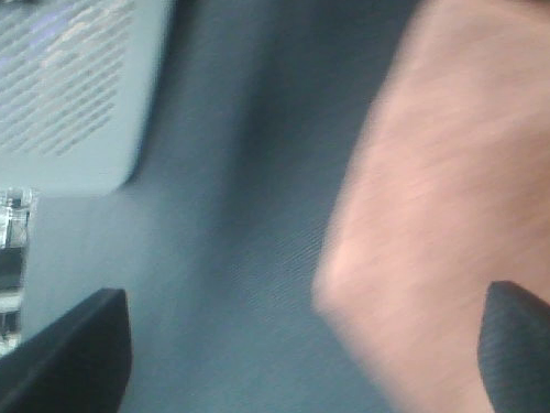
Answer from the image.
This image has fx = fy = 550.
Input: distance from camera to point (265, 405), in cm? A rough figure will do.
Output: 28
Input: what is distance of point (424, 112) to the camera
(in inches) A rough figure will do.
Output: 7
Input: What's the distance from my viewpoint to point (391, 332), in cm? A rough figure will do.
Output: 21
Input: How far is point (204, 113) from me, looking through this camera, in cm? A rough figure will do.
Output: 31
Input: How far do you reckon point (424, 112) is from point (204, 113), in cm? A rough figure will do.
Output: 15
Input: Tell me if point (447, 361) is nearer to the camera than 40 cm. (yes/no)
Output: Yes.
